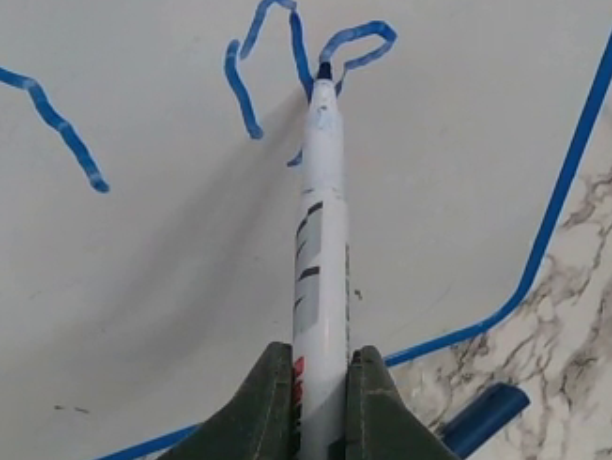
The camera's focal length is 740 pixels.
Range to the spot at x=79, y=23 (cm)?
12.6 cm

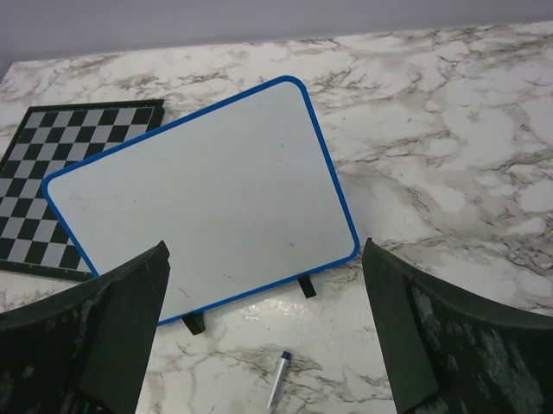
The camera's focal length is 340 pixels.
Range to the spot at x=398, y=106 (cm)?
47.5 cm

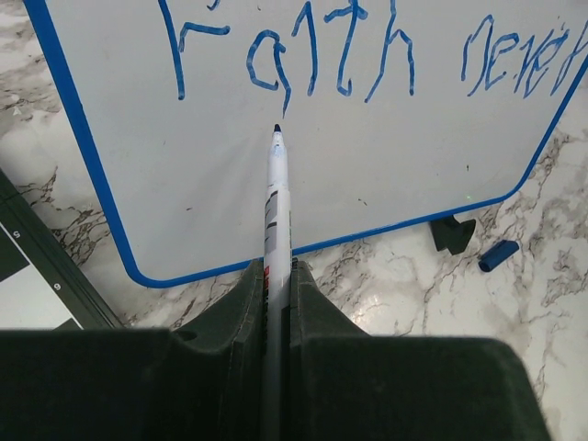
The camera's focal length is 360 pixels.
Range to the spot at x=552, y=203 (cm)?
35.9 cm

